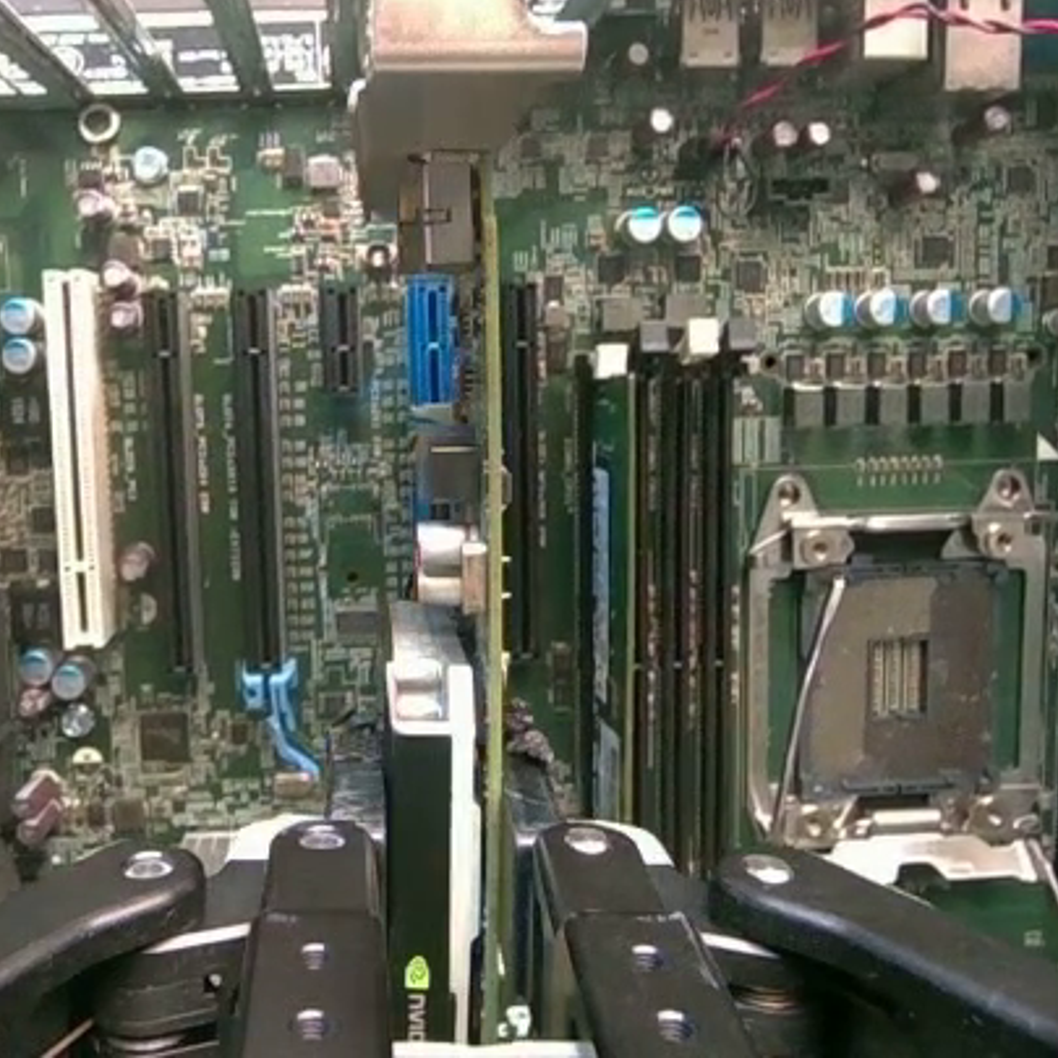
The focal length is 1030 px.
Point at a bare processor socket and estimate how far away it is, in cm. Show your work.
Location: (907, 680)
Edges: (894, 512), (899, 838)
Apparent size = √((899 - 894)² + (838 - 512)²) = 326 px
True size ≈ 8.2 cm
Distance = focal length × true size / apparent size = 1030 × 8.2 / 326 = 25.9 cm
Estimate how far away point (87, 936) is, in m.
0.088
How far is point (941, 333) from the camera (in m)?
0.249
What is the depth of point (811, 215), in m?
0.246
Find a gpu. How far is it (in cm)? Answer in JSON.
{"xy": [427, 785], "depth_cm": 12.4}
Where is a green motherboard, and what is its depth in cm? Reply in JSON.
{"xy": [231, 252], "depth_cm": 24.2}
